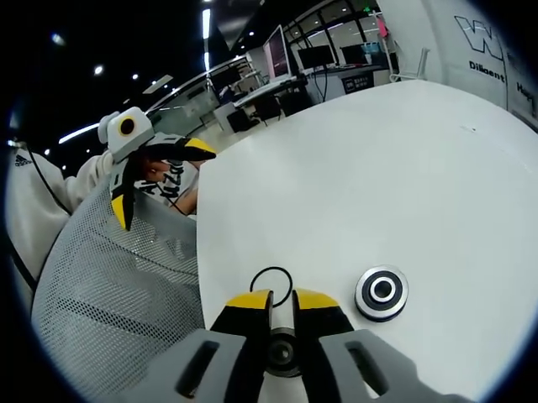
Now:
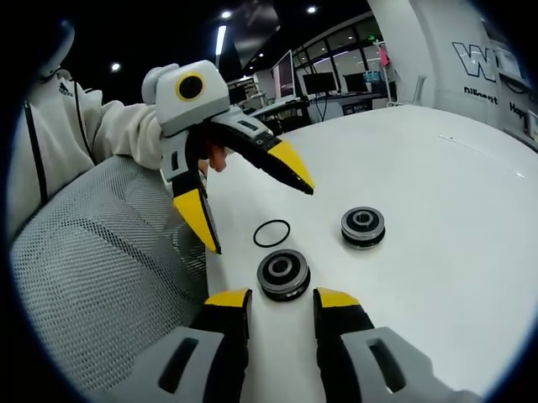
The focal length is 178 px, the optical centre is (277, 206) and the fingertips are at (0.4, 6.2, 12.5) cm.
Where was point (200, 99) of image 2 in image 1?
[134, 133]
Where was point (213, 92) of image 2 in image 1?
[141, 127]
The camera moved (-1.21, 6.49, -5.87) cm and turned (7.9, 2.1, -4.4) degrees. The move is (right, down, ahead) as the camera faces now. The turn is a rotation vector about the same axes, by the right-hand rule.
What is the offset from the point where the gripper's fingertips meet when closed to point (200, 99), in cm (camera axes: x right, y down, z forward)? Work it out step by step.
In image 1: (134, 133)
Lens distortion: too large to triangulate
Depth by eye ≈ 13.6 cm
Right of the camera ≈ -7.3 cm
Down from the camera ≈ -10.3 cm
From the fingertips = (right, down, depth) − fingertips = (-7.3, -10.3, 13.6) − (0.4, 6.2, 12.5) = (-7.7, -16.5, 1.1) cm
Between the fingers? no
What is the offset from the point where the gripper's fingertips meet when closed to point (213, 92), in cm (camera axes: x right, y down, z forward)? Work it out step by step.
In image 1: (141, 127)
Lens distortion: too large to triangulate
Depth by eye ≈ 13.9 cm
Right of the camera ≈ -6.2 cm
Down from the camera ≈ -11.1 cm
From the fingertips = (right, down, depth) − fingertips = (-6.2, -11.1, 13.9) − (0.4, 6.2, 12.5) = (-6.6, -17.3, 1.4) cm
Between the fingers? no
